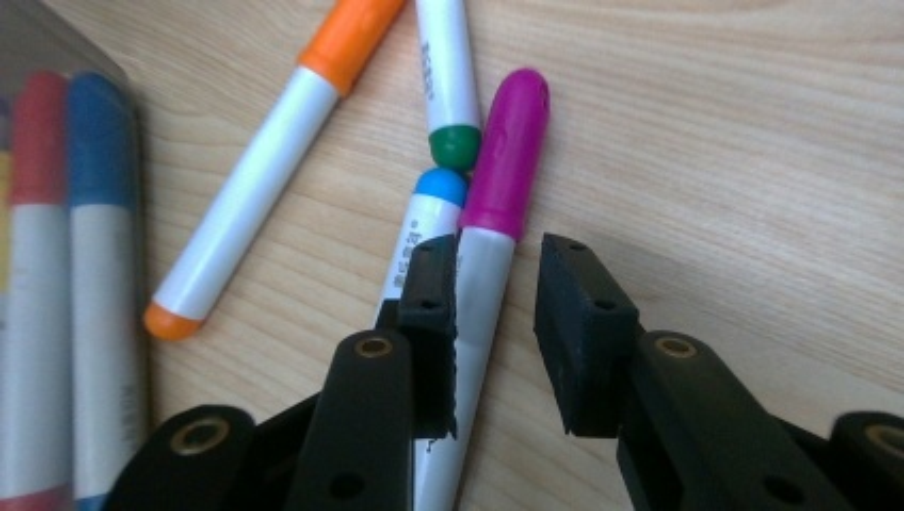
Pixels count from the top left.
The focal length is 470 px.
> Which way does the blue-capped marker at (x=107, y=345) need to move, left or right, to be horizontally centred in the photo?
right
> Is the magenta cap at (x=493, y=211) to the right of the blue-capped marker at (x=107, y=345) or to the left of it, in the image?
right
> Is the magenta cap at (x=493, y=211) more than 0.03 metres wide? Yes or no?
No
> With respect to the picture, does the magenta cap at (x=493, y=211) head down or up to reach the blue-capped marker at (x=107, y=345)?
down
